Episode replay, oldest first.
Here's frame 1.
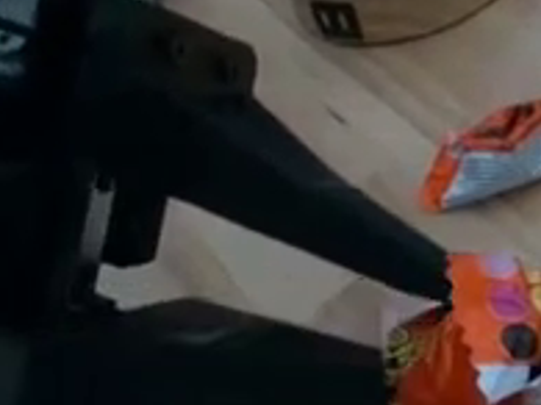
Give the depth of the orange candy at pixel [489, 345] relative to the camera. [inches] 3.9 in
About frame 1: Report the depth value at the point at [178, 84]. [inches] 6.2 in
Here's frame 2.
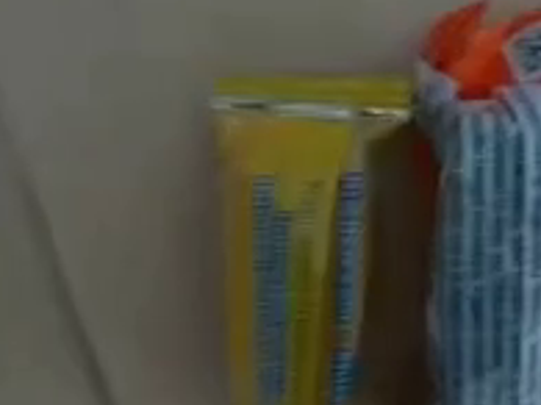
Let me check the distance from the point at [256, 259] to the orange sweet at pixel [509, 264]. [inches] 1.3 in
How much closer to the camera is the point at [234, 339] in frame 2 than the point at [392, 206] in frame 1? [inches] 11.1 in
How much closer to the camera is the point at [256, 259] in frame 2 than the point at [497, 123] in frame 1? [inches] 10.6 in
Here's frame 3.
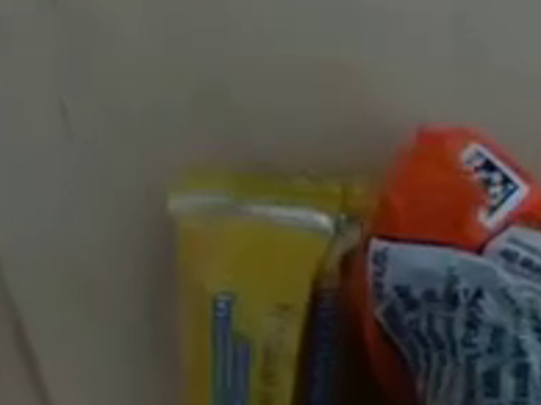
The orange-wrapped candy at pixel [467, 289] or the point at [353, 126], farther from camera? the point at [353, 126]
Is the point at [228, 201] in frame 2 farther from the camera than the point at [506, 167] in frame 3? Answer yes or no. yes
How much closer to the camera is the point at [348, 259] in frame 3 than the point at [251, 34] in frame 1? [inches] 17.8 in
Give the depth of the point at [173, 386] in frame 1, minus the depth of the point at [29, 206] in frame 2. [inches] 1.5 in
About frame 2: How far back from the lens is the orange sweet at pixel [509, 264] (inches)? 4.3 in
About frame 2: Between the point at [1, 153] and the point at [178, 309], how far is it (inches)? 1.2 in
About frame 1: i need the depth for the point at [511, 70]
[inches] 17.3 in
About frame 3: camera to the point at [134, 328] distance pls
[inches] 4.2 in
